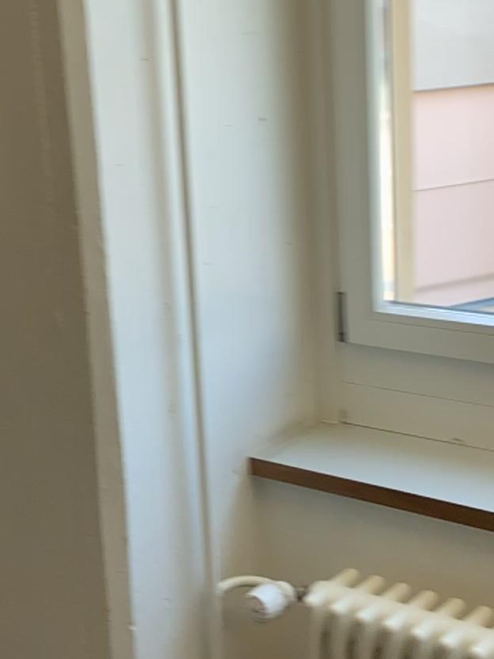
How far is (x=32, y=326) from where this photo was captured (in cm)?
186

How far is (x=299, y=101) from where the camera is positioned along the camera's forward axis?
2.04 meters

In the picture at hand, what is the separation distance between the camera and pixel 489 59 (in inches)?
96.9

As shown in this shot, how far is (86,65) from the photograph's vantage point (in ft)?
5.52

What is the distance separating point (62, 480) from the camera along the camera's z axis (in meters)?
1.90

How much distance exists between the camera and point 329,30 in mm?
2026

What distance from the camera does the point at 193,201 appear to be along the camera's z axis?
186cm

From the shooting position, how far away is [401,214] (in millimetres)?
2259

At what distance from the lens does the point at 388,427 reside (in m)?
2.17

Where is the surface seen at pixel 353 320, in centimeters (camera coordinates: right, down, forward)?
(18, -2, 217)
